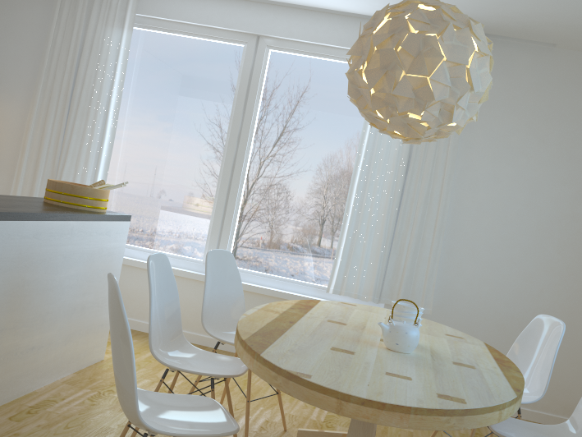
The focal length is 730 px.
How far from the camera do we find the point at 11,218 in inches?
130

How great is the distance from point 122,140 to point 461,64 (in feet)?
11.9

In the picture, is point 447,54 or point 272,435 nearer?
point 447,54

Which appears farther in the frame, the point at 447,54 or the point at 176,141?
the point at 176,141

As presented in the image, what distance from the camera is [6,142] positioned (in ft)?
19.6

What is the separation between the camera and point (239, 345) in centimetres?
263

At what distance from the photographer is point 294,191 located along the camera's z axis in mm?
5668

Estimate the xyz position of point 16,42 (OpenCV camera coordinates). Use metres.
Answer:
(-2.25, -1.44, 5.95)

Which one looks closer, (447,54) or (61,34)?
(447,54)

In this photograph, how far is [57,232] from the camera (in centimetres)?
375

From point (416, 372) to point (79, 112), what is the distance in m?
4.05

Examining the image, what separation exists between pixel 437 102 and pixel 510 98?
264 cm

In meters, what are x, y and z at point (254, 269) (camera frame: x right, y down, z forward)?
(-0.28, 0.40, 5.71)

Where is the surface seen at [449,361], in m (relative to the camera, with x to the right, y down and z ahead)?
(0.64, 0.58, 2.93)

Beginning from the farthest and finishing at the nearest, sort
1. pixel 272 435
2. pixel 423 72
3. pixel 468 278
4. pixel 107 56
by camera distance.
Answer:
pixel 107 56, pixel 468 278, pixel 272 435, pixel 423 72

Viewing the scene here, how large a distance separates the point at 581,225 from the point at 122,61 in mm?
3714

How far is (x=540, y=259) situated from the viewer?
5277 millimetres

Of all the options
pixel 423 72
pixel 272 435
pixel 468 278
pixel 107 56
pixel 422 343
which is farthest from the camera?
pixel 107 56

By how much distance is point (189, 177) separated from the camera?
581 centimetres

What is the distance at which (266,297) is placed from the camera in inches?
221

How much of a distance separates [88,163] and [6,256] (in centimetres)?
250

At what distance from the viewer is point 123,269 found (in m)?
5.79

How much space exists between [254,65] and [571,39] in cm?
233
